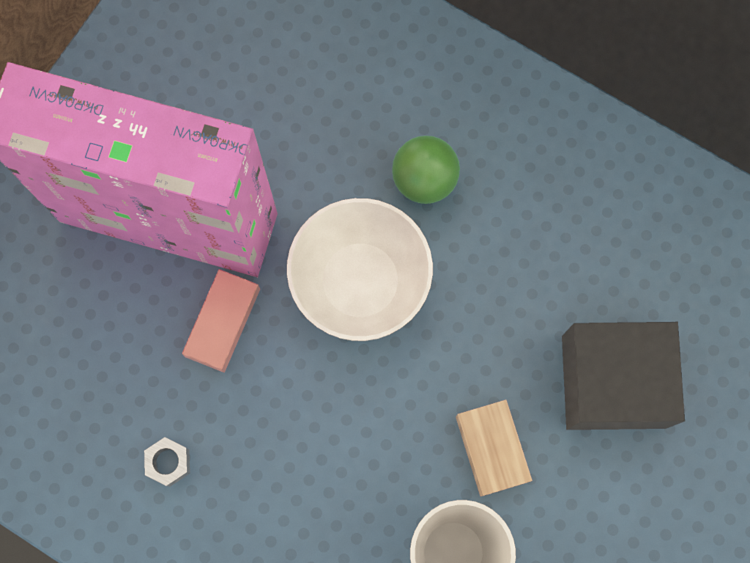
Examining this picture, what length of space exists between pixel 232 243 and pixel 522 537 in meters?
0.319

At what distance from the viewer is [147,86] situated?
98.6cm

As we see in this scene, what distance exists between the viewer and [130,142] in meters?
0.760

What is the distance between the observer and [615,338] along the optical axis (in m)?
0.880

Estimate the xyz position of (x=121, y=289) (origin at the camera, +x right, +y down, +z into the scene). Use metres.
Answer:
(-0.205, 0.006, 0.948)

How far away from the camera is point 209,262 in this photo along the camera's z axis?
0.948 metres

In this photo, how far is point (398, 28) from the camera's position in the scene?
998 millimetres

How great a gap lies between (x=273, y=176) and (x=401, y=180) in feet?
0.370

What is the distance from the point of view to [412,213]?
0.962 meters

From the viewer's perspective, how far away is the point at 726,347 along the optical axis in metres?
0.939

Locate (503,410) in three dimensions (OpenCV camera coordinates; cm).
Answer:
(9.9, 9.9, 90.6)

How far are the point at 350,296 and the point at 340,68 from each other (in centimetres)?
19.8

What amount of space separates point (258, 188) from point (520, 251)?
0.775ft

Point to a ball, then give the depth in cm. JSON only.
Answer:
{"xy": [425, 169], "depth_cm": 91.5}

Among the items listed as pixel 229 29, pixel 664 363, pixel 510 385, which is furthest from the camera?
pixel 229 29

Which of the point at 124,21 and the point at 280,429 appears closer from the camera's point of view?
the point at 280,429

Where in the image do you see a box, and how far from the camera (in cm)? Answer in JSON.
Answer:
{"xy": [138, 168], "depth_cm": 75.6}

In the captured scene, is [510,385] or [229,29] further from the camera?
[229,29]

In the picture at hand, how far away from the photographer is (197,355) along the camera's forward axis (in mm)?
917
